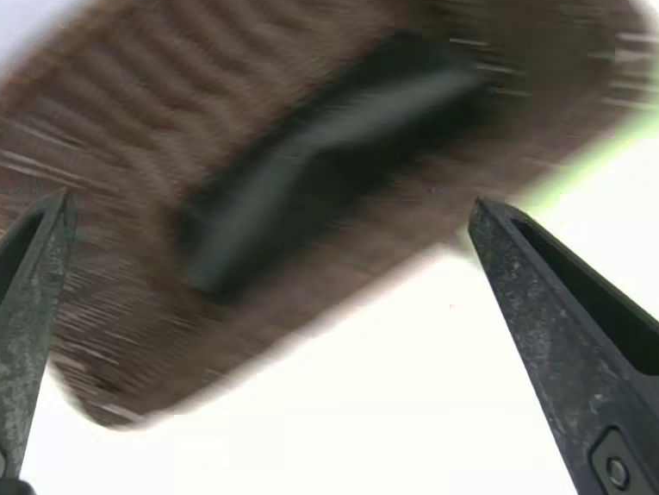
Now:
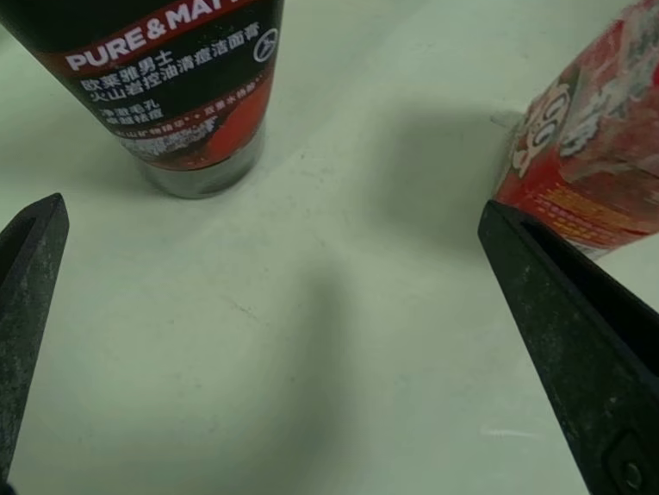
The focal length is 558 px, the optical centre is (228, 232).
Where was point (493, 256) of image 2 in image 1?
on the gripper
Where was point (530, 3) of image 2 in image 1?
out of view
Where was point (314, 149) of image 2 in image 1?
out of view
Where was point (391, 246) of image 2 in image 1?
out of view
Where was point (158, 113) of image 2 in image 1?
out of view
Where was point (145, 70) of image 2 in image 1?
out of view
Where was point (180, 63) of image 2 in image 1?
out of view
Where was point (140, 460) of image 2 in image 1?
out of view
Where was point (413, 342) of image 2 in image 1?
out of view
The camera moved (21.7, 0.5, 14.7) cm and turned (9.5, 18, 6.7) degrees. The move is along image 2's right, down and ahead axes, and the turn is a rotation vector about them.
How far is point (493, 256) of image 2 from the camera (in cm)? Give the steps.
Match in image 1: it moves with the camera, so can't triangulate
Estimated depth ≈ 11.8 cm
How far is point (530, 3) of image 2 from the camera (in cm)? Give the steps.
Match in image 1: out of view, so can't triangulate
Estimated depth ≈ 20.9 cm
